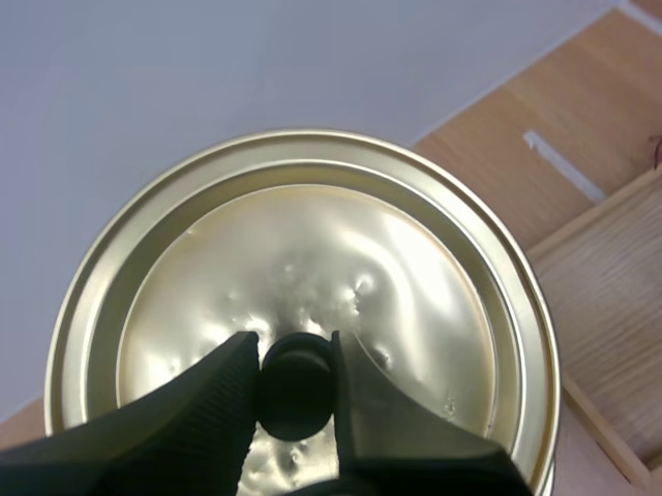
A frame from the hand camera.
Depth to the spot at [129, 88], please.
Answer: About 50.0 centimeters.
Does the camera see the lid near [341, 249] from a shorter distance than the spot at [643, 473]?
Answer: Yep.
From where this photo was taken, how far away is the spot at [590, 223]?
Answer: About 31.2 centimeters.
Depth estimate for the spot at [64, 249], please.
Answer: About 43.1 centimeters.
The spot at [582, 148]: less than 70 centimeters from camera?
Answer: Yep.
What depth would a depth sensor at the camera report for the spot at [551, 27]?
Answer: About 37.8 centimeters.
If you measured straight from the lid near [341, 249] to the spot at [643, 473] with a ruler, what would you get?
Answer: About 25.0 centimeters.
